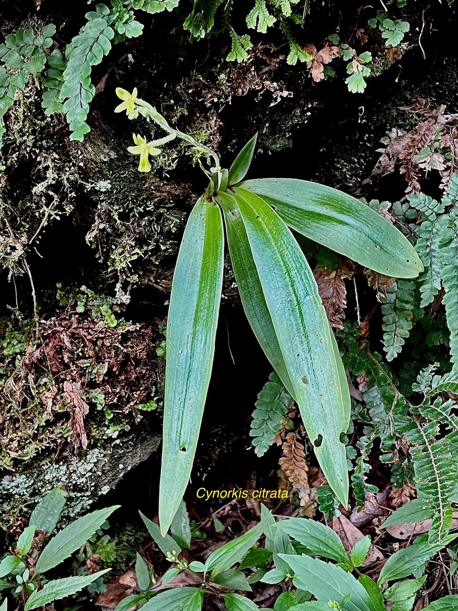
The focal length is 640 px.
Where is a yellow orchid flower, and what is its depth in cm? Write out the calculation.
Location: (143, 152)
Opposite edges: (137, 133), (149, 170)
Apparent span = √((149 − 137)² + (170 − 133)²) = 39 px
True span ≈ 1.9 cm
Distance from the camera = focal length × true span ÷ apparent span = 640 × 1.9 ÷ 39 = 31.2 cm
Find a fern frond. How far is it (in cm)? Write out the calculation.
Location: (83, 68)
Opposite edges: (71, 139), (99, 4)
Apparent span = √((99 − 71)² + (139 − 4)²) = 138 px
True span ≈ 7.1 cm
Distance from the camera = focal length × true span ÷ apparent span = 640 × 7.1 ÷ 138 = 32.9 cm
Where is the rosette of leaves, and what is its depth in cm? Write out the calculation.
Location: (268, 307)
Opposite edges: (164, 530), (305, 182)
Apparent span = √((305 − 164)² + (530 − 182)²) = 375 px
True span ≈ 19.2 cm
Distance from the camera = focal length × true span ÷ apparent span = 640 × 19.2 ÷ 375 = 32.8 cm
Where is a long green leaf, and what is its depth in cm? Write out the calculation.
Location: (191, 350)
Opposite edges: (163, 533), (205, 201)
Apparent span = √((205 − 163)² + (533 − 201)²) = 335 px
True span ≈ 16.7 cm
Distance from the camera = focal length × true span ÷ apparent span = 640 × 16.7 ÷ 335 = 31.9 cm
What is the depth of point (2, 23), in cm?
36.2
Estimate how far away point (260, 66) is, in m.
0.387
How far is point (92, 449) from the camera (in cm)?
42.7
